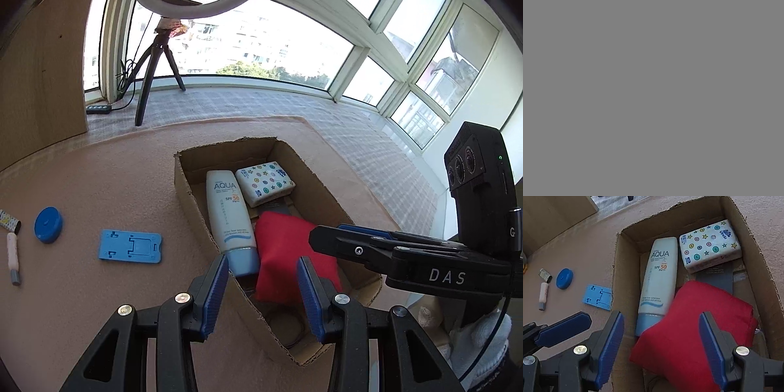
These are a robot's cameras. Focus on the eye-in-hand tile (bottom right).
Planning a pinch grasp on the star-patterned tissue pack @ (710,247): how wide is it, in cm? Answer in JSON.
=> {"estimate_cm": 7.4}
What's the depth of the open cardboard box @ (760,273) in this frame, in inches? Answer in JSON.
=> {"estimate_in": 6.5}
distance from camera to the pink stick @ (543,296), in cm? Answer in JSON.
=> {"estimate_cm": 37.1}
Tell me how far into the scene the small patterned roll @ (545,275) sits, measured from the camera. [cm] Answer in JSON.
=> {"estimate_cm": 41.6}
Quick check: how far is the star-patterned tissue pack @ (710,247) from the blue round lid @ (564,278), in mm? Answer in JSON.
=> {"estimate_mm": 311}
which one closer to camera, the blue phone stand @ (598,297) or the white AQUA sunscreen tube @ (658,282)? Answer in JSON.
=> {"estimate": "white AQUA sunscreen tube"}
